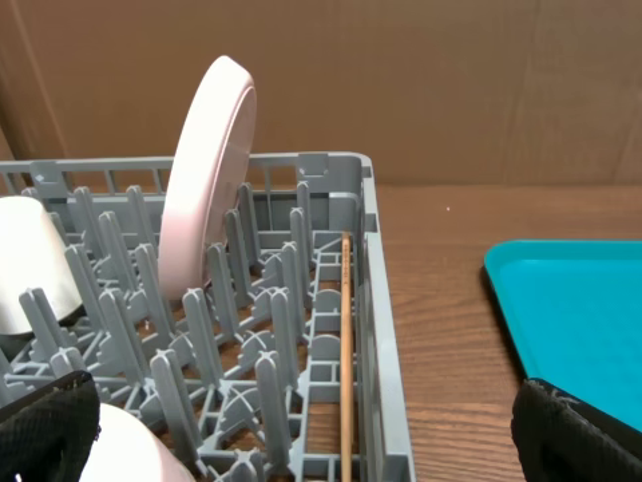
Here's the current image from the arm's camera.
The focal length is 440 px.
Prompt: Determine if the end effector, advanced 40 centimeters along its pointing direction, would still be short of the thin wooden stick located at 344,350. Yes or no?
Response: No

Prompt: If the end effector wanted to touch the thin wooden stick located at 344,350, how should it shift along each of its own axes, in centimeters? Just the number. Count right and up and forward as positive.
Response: [+2.5, -12.4, +16.3]

